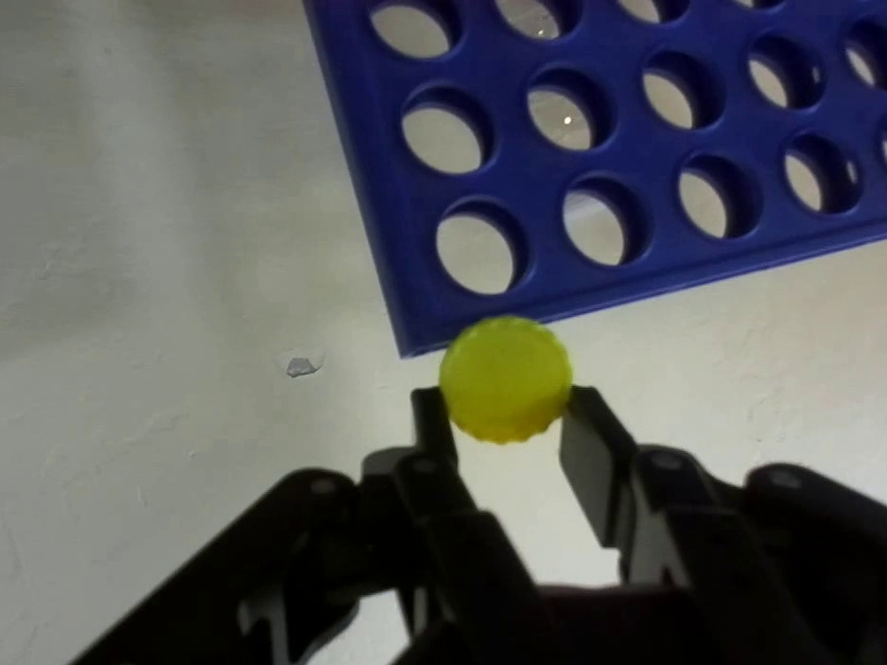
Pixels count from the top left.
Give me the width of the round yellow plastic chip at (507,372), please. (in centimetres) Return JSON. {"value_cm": 3.1}
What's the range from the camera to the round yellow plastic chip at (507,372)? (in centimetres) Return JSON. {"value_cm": 16.5}
